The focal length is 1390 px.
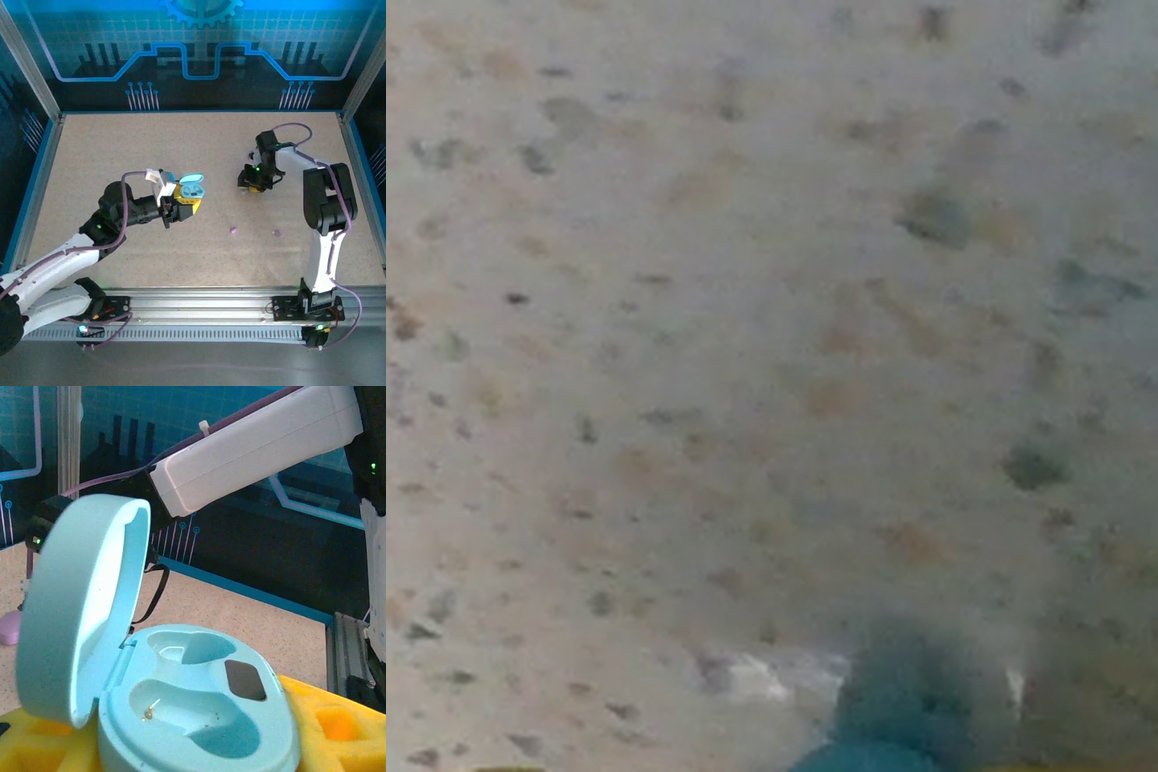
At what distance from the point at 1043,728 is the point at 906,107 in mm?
44

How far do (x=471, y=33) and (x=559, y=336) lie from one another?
0.02m

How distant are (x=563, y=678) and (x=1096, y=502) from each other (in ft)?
0.15

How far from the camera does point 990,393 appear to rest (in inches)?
3.47

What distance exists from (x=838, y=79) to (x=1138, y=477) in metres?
0.03

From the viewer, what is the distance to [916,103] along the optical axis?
8.3cm

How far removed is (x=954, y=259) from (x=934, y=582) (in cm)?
2.3

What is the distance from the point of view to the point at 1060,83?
3.12 inches

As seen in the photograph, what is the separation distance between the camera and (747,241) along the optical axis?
9.1 centimetres

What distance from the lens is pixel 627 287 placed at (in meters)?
0.10

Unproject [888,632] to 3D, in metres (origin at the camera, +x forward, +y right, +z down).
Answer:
(0.098, 0.008, 0.017)

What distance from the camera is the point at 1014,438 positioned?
89mm

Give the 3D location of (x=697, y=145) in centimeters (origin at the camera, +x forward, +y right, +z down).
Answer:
(8.9, -0.5, -1.6)

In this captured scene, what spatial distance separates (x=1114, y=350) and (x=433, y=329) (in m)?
0.05

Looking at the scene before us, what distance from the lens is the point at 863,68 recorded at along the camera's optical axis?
8.3 centimetres

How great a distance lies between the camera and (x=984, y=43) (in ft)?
0.26

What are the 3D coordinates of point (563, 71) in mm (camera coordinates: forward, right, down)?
(91, -14, -21)

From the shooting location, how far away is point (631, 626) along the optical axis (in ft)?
0.35
